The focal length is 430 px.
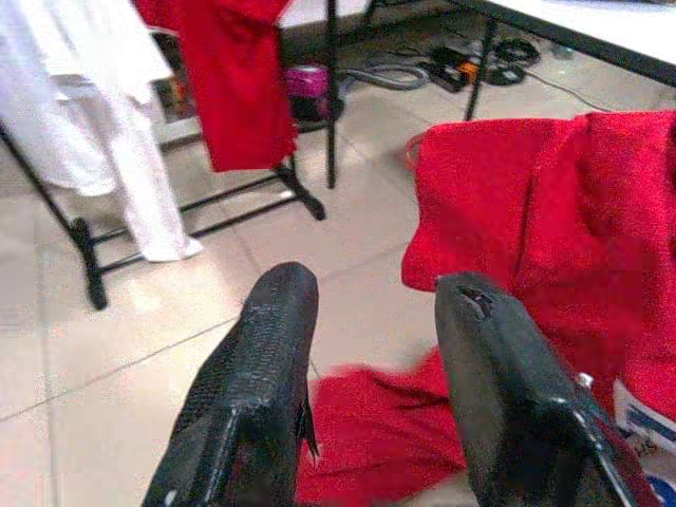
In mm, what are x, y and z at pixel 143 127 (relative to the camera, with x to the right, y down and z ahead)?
(-428, -265, 918)

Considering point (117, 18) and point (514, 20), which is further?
point (117, 18)

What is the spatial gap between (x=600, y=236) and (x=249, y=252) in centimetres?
104.5

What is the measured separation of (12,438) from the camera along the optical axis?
86.0cm

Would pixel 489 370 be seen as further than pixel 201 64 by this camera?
No

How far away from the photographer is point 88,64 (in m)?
0.797

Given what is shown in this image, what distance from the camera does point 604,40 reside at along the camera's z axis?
48.0 centimetres

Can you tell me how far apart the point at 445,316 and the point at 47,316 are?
1.237 metres

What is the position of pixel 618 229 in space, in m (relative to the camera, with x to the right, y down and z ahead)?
(0.138, -0.011, 0.216)

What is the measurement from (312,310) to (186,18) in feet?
3.523

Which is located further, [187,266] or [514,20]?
[187,266]

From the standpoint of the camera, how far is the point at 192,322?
1.034m

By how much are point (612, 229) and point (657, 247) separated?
0.024m

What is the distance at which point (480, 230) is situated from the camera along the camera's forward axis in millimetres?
297

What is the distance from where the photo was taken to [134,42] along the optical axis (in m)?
0.804

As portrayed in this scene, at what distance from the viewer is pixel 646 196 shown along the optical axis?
0.205 m

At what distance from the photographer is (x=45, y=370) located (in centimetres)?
95.9

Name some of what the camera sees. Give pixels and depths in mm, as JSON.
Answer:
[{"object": "red garment", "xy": [549, 202], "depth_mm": 249}]
